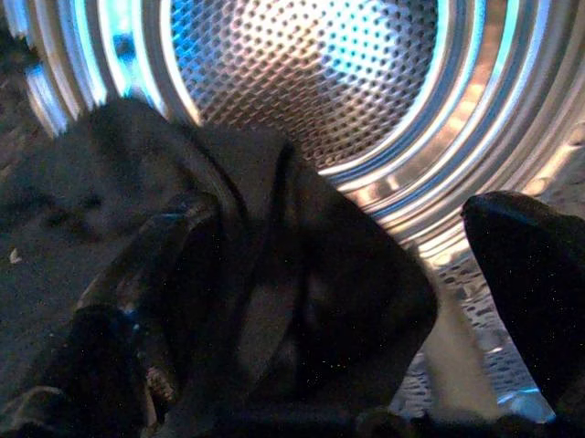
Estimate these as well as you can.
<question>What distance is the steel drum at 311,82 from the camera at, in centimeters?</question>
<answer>Depth: 45.3 centimeters.</answer>
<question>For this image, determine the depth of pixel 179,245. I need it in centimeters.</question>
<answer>Close to 7.1 centimeters.</answer>
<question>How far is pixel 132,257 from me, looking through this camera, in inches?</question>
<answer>2.5 inches or so.</answer>
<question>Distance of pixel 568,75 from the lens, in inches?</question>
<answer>14.2 inches from the camera.</answer>
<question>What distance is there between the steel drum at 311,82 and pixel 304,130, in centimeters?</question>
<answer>Roughly 6.0 centimeters in a straight line.</answer>
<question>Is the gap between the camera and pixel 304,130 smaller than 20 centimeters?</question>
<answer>No</answer>
